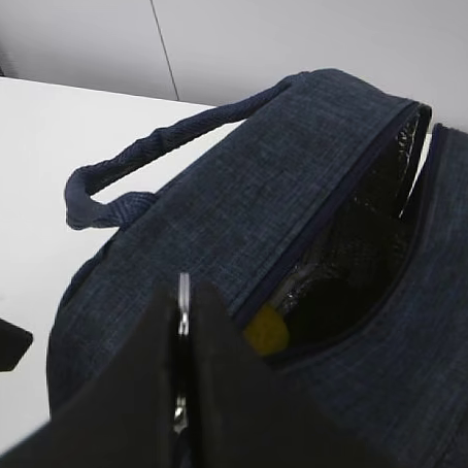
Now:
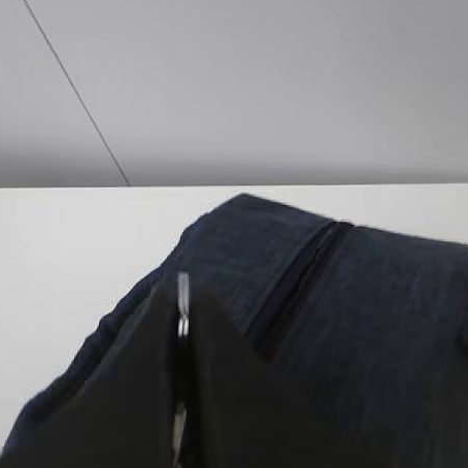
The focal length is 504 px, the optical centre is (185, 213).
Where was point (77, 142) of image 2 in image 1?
[137, 48]
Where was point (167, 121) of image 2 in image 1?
[233, 37]
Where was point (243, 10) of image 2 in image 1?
out of view
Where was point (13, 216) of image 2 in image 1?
[63, 110]
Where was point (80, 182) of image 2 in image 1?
[130, 92]
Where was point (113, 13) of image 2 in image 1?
out of view
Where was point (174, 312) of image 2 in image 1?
on the gripper
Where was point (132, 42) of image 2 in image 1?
out of view
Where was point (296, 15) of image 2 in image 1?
out of view
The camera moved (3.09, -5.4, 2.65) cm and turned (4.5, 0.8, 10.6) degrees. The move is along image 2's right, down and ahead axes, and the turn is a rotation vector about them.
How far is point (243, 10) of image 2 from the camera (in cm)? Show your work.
In image 1: out of view, so can't triangulate
Depth by eye ≈ 40.4 cm
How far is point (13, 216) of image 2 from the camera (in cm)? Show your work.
In image 1: (63, 110)
Lens distortion: small
Corrected for the turn = (63, 110) rotated by (-4.5, -0.8, -10.6) degrees = (44, 175)
Disparity in y = 175 - 216 = -41 px
Pixels from centre = 175 - 213 = -38 px
Depth = (focal length * move down - pixels from centre * move ahead) / disparity = (504 * (-5.4) - (-38) * 2.65) / (-41) = (-2721.6 - (-100.7)) / (-41) = -2620.9 / (-41) = 63.9 cm
